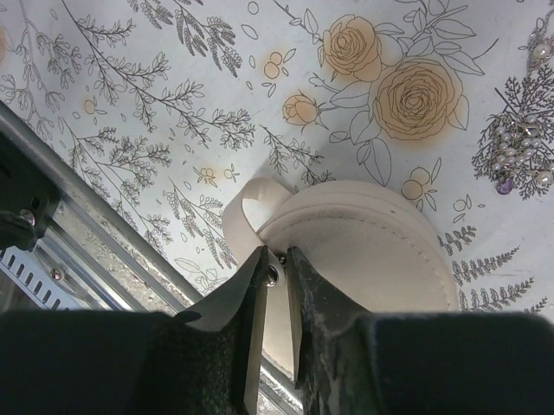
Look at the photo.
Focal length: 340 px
* **the spot at (x=166, y=233) z-depth:** 23.4 cm.
* **measured depth of the spot at (x=378, y=92):** 16.8 cm.
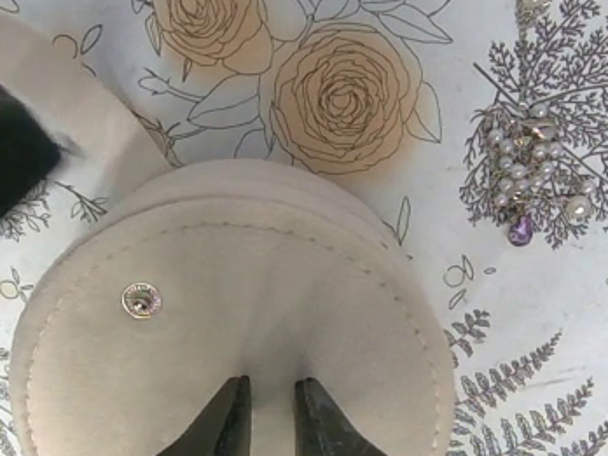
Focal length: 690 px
* **the spot at (x=226, y=231) z-depth:** 13.7 cm.
* **measured depth of the spot at (x=409, y=109):** 18.4 cm.
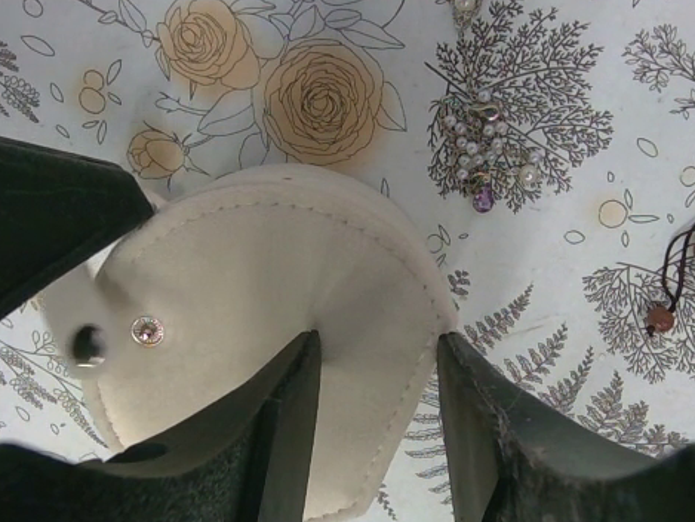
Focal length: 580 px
* **the spot at (x=581, y=460) z-depth:** 6.6 cm.
* **measured depth of the spot at (x=430, y=464):** 21.0 cm.
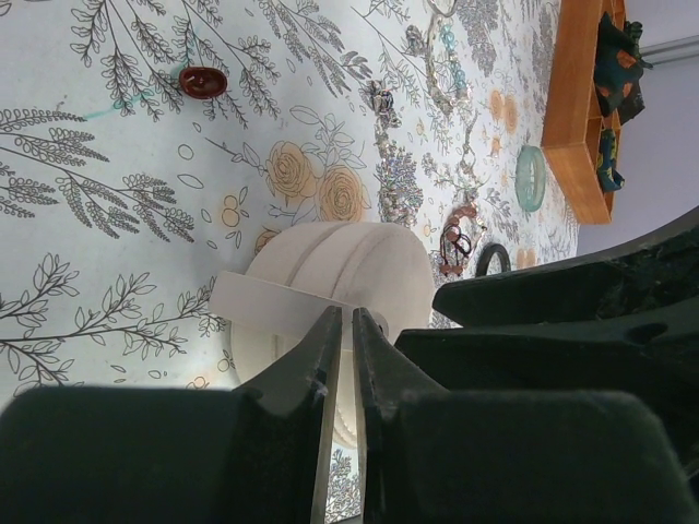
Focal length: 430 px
* **the spot at (x=647, y=283) z-depth:** 14.6 cm.
* **measured depth of the spot at (x=651, y=185):** 73.2 cm.
